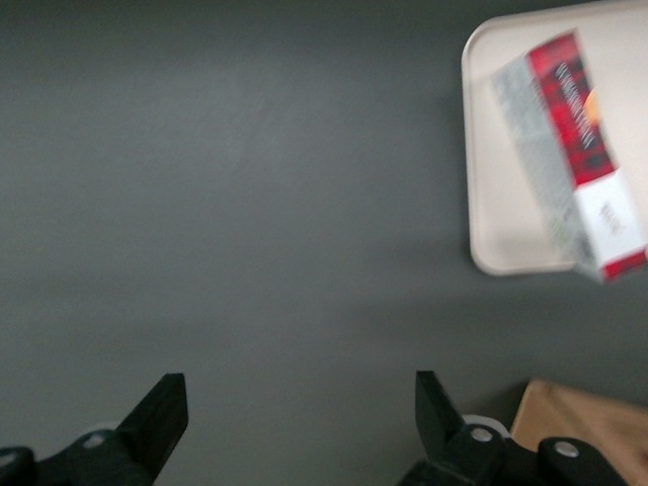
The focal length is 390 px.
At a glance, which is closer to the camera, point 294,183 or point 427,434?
point 427,434

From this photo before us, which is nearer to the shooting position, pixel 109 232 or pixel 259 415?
pixel 109 232

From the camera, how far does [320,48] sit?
1.390 feet

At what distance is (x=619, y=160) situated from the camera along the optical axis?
41.9cm

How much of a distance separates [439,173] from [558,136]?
0.430 feet

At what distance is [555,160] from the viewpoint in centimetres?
34.9

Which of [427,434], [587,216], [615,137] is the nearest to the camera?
[427,434]

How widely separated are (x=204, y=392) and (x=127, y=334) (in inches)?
5.00

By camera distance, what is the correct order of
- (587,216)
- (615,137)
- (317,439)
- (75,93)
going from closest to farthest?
(587,216)
(615,137)
(75,93)
(317,439)

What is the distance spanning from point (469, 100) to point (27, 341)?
638 mm

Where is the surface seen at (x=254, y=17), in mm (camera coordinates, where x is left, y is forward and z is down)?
(78, 423, -250)

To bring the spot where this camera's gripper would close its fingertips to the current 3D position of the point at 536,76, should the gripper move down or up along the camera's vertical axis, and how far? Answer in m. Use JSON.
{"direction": "up", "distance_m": 0.193}

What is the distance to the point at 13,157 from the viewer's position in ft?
1.573

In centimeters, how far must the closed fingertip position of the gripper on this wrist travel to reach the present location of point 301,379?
36.2

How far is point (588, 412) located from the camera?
41.8 centimetres

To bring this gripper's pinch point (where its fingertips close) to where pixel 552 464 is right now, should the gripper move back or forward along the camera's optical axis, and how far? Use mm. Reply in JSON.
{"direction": "back", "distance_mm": 73}

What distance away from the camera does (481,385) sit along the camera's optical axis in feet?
1.595

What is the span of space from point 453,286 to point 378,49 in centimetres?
27.8

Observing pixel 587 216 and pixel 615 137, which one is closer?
pixel 587 216

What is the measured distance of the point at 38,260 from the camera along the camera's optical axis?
1.657 ft

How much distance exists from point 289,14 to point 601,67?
1.084ft

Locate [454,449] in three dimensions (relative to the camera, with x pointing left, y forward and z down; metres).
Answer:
(-0.032, 0.098, 0.050)

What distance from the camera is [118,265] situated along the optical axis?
1.629ft

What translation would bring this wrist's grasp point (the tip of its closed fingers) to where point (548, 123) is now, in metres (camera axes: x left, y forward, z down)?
(-0.200, 0.168, -0.159)

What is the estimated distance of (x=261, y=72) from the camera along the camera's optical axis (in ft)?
1.424

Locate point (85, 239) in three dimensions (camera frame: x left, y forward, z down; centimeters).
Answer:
(30.5, 49.3, -1.1)

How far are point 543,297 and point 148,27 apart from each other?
0.545 m
